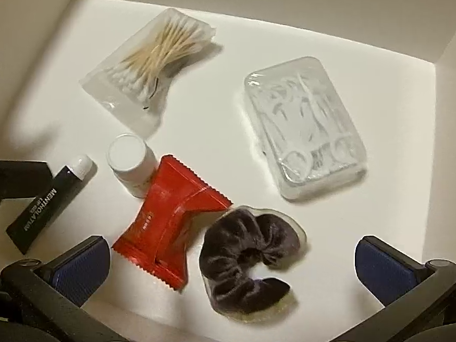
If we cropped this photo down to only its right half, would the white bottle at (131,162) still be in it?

No.

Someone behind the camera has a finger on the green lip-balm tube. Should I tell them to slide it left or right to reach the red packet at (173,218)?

Right.

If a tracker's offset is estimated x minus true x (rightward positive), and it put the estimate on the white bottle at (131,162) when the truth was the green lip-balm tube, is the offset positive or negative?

Positive.

